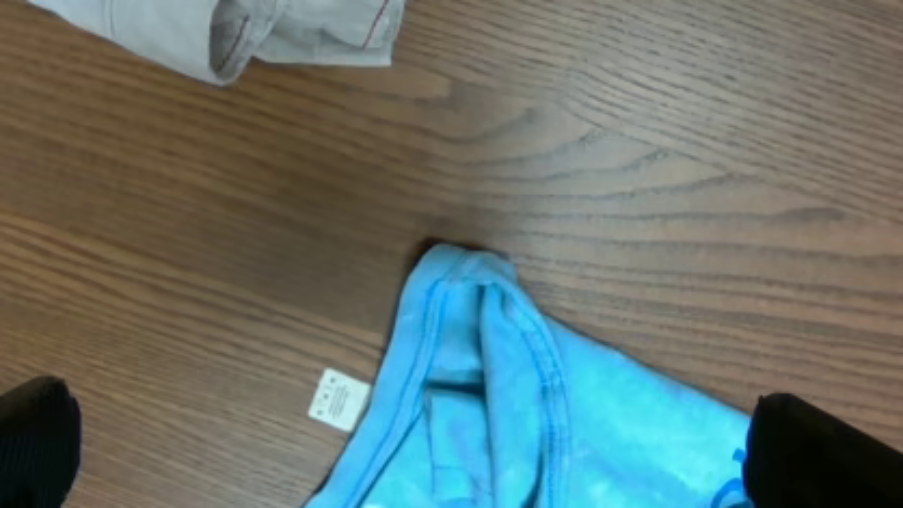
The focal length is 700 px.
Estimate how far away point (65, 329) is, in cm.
33.5
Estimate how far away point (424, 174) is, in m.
0.320
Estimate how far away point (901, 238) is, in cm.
31.5
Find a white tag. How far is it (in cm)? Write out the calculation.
Pixel: (335, 403)
Edges: (328, 425), (348, 378)
Span in pixels = sqrt((348 - 328)**2 + (425 - 378)**2) = 51 px
Physical span ~ 2.5 cm
Depth = focal length * physical span / span in pixels = 700 * 2.5 / 51 = 34.3 cm
